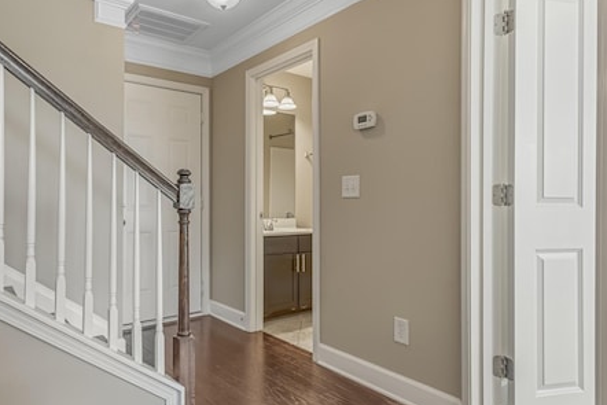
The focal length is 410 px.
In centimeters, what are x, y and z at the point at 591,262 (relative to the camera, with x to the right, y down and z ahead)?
(125, 27, 200)

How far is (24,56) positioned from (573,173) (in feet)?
9.51

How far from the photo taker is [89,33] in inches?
99.3

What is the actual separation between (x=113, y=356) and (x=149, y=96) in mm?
2556

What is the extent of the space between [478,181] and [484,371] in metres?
0.83

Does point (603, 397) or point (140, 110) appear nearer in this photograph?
point (603, 397)

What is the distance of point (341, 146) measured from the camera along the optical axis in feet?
8.93

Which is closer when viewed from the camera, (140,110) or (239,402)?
(239,402)

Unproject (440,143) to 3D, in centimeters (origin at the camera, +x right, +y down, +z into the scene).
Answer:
(66, -29, 218)

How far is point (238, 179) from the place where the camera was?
3592 millimetres

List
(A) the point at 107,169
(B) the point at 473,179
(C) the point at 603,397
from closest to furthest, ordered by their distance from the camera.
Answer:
(C) the point at 603,397 → (B) the point at 473,179 → (A) the point at 107,169

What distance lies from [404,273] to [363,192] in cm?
54

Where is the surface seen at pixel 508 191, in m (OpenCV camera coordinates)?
(0.87, -0.04, 1.92)

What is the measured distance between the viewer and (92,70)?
2.52 metres

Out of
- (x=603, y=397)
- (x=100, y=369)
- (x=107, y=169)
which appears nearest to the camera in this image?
(x=603, y=397)

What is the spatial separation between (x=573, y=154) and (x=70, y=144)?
2608 mm

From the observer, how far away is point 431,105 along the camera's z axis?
2216 mm

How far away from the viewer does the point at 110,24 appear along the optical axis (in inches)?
103

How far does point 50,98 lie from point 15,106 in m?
0.95

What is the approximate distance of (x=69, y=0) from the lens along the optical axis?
96.4 inches

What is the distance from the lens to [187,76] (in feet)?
12.4

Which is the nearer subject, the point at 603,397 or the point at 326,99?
the point at 603,397

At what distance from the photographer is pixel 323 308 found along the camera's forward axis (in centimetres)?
281
